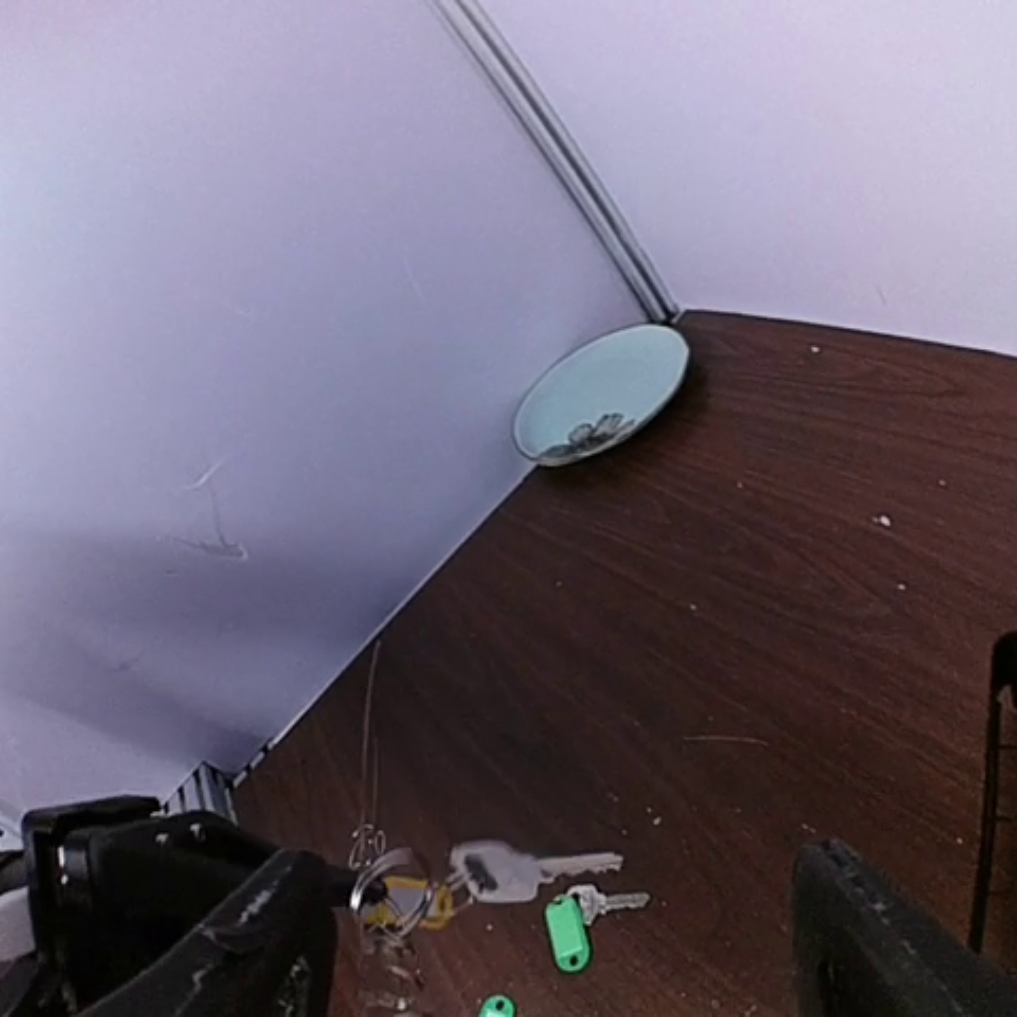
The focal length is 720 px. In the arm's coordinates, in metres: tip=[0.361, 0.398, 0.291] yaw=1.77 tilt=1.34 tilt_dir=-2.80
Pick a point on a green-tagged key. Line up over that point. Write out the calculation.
Green-tagged key: at (568, 937)
Where the gripper would land: below the picture
Error right in the picture ≈ -0.162 m
Error up in the picture ≈ 0.088 m
Picture right, in the arm's axes = (cos(yaw), sin(yaw)) = (cos(1.77), sin(1.77)) = (-0.198, 0.980)
Picture up, in the arm's axes = (-sin(yaw), cos(yaw)) = (-0.980, -0.198)
Move = error right × picture right + error up × picture up = -0.162 × (-0.198, 0.980) + 0.088 × (-0.980, -0.198) = (-0.054, -0.176) m
New position = tip + move = (0.361, 0.398) + (-0.054, -0.176) = (0.307, 0.222) m
Length of the move = √((-0.054)² + (-0.176)²) = 0.184 m
Lined up to begin with (within 0.02 m)? 0.184 ≥ 0.02, so no
